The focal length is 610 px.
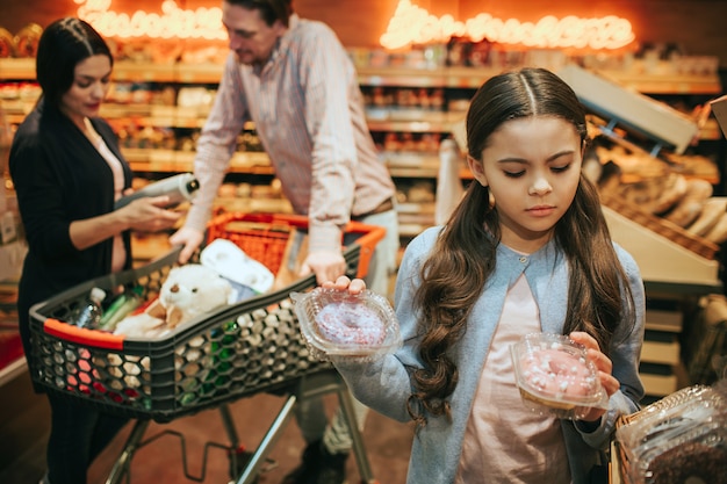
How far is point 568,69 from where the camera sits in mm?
2488

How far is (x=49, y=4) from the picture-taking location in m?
5.37

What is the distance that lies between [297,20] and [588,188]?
4.12ft

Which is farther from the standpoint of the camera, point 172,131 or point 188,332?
point 172,131

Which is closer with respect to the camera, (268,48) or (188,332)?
(188,332)

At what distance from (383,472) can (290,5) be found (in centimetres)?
186

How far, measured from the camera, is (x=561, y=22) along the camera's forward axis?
4820 mm

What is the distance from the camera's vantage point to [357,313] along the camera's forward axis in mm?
1146

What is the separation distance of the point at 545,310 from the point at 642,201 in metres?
1.72

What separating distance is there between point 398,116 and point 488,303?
3.73 meters

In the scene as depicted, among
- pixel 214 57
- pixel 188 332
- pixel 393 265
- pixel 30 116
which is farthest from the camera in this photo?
pixel 214 57

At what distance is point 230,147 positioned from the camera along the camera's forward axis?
2.34 meters

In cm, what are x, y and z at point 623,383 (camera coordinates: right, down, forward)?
(51, 28, 119)

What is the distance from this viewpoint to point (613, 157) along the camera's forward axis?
3717 millimetres

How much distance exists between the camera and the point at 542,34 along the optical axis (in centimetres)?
486

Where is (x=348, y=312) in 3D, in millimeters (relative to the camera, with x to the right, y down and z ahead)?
(-27, 134, 1150)

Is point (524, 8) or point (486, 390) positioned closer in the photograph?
point (486, 390)

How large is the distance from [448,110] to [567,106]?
3.80m

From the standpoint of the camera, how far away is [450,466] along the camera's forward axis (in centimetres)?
118

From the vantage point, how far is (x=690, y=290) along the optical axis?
243 cm

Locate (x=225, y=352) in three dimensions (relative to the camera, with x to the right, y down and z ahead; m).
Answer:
(-0.35, 0.28, 1.54)

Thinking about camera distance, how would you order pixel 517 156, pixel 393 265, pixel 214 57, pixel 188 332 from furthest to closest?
1. pixel 214 57
2. pixel 393 265
3. pixel 188 332
4. pixel 517 156

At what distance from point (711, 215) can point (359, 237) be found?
1.52 metres
